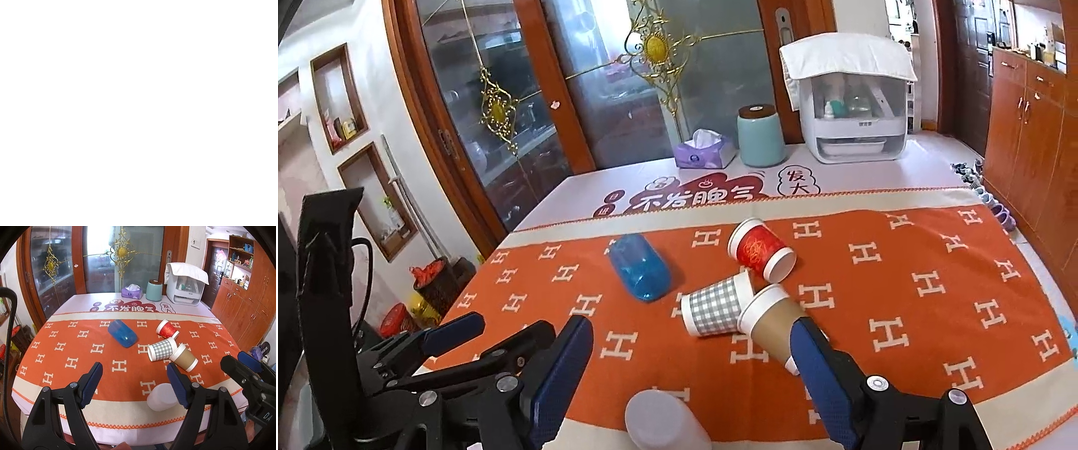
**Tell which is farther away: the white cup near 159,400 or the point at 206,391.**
white cup near 159,400

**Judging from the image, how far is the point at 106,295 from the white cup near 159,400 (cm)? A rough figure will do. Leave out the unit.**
77

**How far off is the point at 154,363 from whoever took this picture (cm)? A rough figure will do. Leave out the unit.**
35

